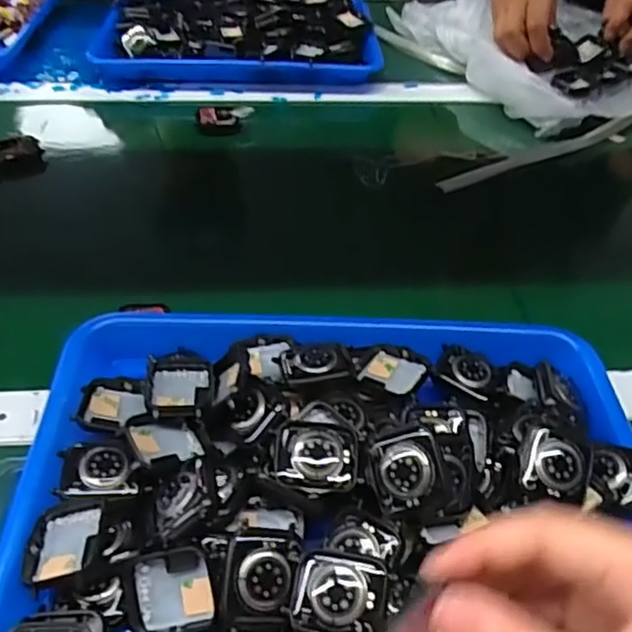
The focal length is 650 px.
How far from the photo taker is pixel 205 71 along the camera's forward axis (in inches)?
28.73

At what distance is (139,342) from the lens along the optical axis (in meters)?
0.408

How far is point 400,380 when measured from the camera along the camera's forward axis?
1.244 ft

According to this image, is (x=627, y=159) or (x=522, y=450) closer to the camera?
(x=522, y=450)

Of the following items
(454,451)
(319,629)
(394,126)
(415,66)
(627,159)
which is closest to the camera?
(319,629)

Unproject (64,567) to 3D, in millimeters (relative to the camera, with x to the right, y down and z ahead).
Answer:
(-114, 114, 297)

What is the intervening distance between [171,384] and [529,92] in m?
0.519

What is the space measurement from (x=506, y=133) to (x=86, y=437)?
55.8cm

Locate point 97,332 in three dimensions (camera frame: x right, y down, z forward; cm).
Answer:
(-13.2, 1.0, 39.6)

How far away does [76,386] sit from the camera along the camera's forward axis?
36.6 centimetres

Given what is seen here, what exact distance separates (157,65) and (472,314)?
2.711 feet

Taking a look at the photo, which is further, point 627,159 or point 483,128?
point 627,159

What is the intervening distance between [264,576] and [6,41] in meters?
0.758

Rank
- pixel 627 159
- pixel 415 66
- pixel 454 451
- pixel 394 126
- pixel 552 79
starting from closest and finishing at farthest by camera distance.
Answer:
pixel 454 451
pixel 552 79
pixel 415 66
pixel 627 159
pixel 394 126

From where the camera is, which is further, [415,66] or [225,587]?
[415,66]

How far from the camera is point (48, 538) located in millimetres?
311

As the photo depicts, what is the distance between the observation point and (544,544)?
211 millimetres

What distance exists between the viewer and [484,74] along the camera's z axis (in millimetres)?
716

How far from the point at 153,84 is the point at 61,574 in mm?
582

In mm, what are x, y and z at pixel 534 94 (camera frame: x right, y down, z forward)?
(230, -233, 682)

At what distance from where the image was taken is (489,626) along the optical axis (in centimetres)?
20.5

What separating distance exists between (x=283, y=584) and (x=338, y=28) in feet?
2.218

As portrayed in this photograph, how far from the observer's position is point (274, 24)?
29.91 inches
